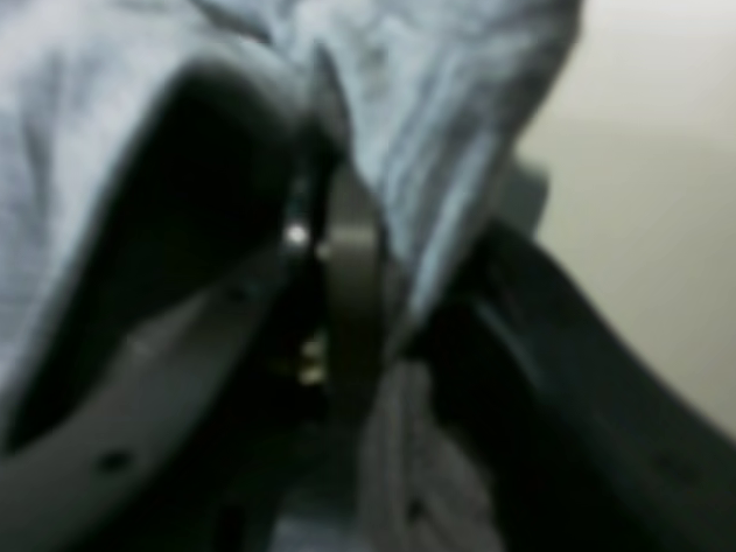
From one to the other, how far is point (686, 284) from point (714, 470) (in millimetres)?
108

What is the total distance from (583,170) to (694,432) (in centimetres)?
10.9

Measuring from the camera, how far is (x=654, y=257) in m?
0.155

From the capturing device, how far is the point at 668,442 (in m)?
0.060

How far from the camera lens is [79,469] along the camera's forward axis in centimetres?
6.0

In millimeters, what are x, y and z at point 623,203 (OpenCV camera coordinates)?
(64, -18, 157)

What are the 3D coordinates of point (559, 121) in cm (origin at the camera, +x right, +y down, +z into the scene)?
(4.9, -4.0, 16.1)

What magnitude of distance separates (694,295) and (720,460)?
0.348 ft

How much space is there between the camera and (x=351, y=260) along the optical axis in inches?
3.60

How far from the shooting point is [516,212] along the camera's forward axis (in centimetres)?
16.7

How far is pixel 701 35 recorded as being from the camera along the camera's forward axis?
0.148 m

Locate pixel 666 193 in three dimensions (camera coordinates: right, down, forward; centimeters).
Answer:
(7.3, -2.0, 15.3)

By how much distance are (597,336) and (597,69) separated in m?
0.105

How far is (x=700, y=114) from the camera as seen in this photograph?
0.149 m

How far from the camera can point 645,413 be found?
0.064 m

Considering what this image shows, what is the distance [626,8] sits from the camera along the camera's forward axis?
0.502 feet

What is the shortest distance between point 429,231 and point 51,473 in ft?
0.183
